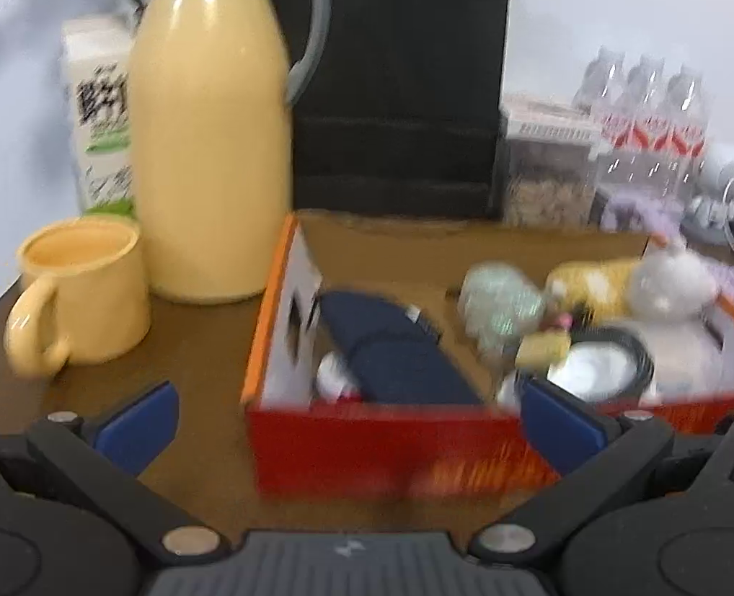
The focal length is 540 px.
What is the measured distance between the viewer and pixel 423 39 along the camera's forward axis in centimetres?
48.2

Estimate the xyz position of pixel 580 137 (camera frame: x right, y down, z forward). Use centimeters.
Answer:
(21.0, -15.3, 47.9)

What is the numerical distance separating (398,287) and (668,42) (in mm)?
503

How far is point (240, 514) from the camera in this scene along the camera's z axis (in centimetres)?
26.1

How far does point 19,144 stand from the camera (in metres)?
0.623

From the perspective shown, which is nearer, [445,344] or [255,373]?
[255,373]

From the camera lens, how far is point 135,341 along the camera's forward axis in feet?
1.235

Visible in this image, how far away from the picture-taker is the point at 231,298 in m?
0.438

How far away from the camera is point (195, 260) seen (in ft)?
1.364

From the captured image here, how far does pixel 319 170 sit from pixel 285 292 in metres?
0.241

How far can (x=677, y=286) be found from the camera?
1.074 ft

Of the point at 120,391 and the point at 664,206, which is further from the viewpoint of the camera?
the point at 664,206

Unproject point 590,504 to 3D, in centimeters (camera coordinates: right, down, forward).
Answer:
(3.2, 3.1, 7.0)

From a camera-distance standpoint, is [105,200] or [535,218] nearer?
[105,200]

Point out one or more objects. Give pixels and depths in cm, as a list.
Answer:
- white disc (598,365): 31.9 cm
- white plush toy (672,285): 32.9 cm
- open orange-red cardboard box (388,449): 24.6 cm
- black paper bag (405,73): 50.0 cm
- yellow thermos jug (208,116): 36.7 cm
- dark navy pouch (388,355): 29.3 cm

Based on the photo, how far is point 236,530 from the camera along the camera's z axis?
0.824 feet

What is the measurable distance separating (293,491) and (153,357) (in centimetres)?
16.6

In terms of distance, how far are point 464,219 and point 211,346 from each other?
1.010 ft
